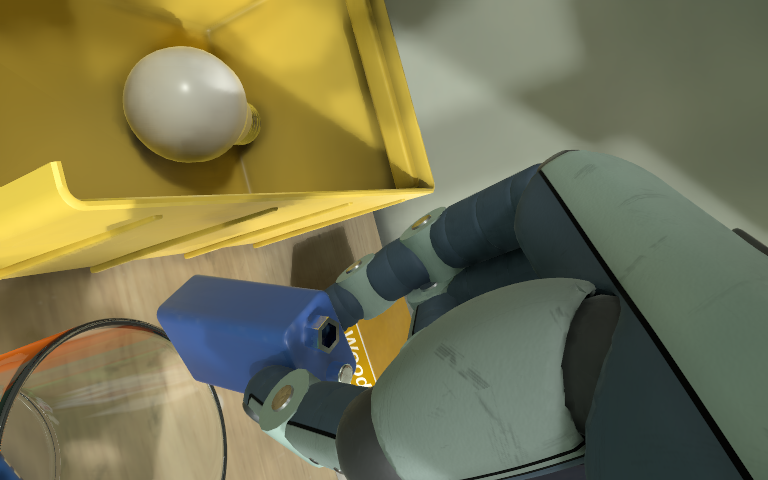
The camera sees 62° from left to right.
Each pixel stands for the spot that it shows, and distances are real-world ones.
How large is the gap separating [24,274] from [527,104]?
1.249ft

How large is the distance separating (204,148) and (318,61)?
0.324 feet

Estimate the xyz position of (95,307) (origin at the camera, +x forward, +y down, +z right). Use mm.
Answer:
(295, 31, -132)

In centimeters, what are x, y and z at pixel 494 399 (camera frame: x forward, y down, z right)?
(8.1, 2.0, 1.4)

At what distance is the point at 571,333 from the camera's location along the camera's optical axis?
80 millimetres

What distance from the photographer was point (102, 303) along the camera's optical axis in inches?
11.77

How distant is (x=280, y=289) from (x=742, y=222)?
1.337 feet

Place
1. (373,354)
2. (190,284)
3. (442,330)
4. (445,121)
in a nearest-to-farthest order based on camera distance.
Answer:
(442,330)
(190,284)
(373,354)
(445,121)

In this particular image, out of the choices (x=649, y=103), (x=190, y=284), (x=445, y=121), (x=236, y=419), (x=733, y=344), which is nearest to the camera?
(x=733, y=344)

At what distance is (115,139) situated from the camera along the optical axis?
1.067 feet

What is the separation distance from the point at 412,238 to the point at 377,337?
26.9cm

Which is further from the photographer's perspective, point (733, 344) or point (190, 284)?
point (190, 284)

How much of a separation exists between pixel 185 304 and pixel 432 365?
0.300 ft

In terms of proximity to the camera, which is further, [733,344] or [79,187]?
[79,187]

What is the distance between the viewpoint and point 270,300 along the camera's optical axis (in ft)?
0.492

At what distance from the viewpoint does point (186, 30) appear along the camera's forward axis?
0.396 meters

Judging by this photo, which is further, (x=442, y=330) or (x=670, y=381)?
(x=442, y=330)

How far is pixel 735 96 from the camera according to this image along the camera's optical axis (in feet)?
1.466

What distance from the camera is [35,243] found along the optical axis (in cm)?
18.7

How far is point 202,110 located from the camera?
1.007 feet

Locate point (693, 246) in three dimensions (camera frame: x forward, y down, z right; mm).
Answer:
(79, 1, 38)

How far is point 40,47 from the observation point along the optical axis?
0.300m

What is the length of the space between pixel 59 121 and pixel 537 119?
0.346 meters
